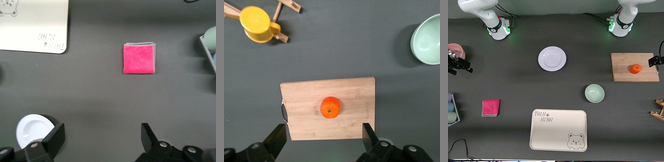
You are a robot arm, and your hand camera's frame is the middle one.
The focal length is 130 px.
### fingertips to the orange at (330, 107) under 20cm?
no

